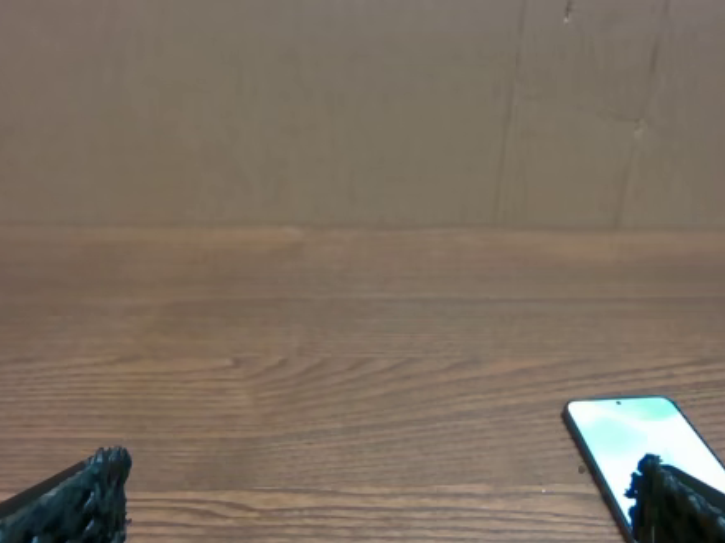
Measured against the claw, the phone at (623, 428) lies right.
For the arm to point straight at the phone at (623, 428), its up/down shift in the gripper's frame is 0.15 m down.
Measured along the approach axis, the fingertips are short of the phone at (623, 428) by 0.19 m.
